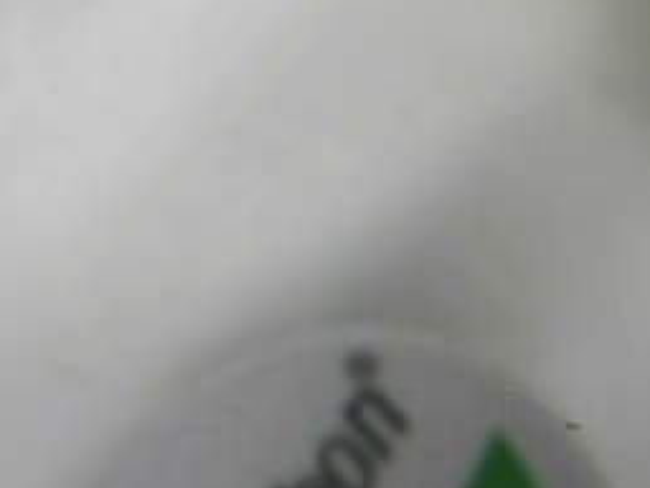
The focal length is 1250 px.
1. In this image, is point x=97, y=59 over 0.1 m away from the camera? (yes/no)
Yes.
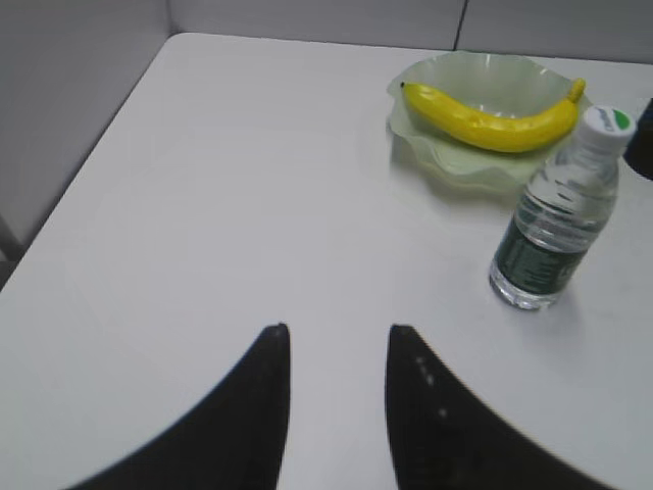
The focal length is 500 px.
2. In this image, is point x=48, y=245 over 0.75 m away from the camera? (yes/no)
No.
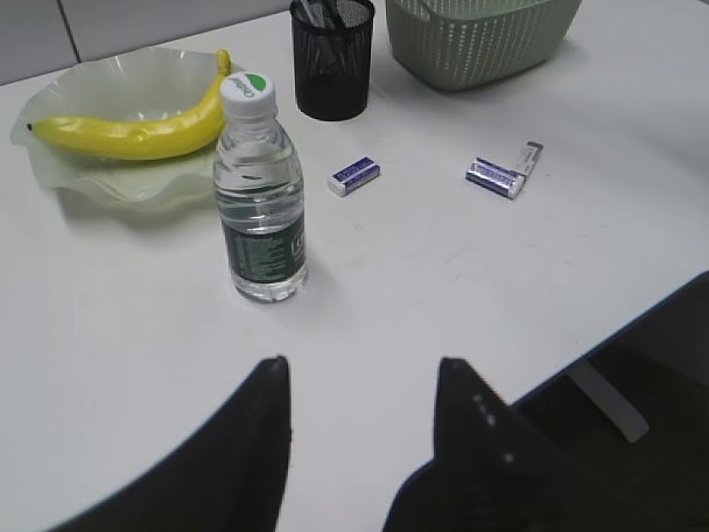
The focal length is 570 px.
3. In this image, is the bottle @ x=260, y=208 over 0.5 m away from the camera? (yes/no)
No.
